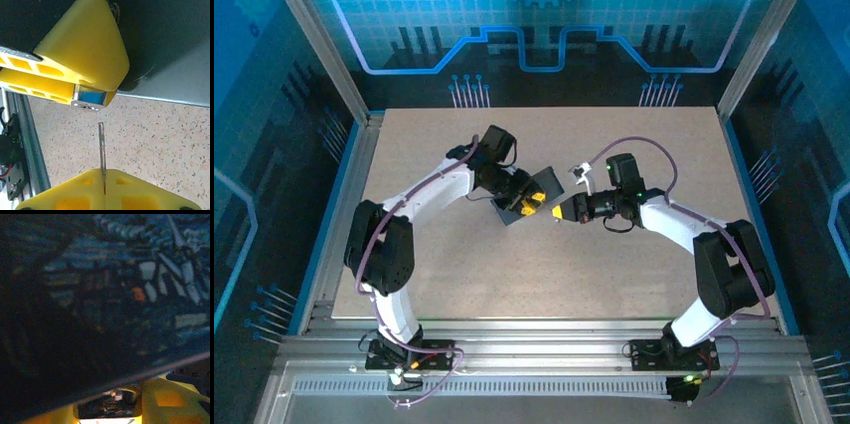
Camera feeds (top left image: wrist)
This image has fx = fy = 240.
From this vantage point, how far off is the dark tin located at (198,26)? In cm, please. Looks like 7.9 centimetres.
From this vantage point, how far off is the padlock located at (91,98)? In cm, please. Looks like 10.3 centimetres.
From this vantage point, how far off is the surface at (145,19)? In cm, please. Looks like 10.0 centimetres.
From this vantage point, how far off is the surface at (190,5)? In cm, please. Looks like 8.2 centimetres.
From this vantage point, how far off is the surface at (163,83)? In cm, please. Looks like 9.3 centimetres.
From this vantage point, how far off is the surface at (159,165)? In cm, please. Looks like 24.2 centimetres.
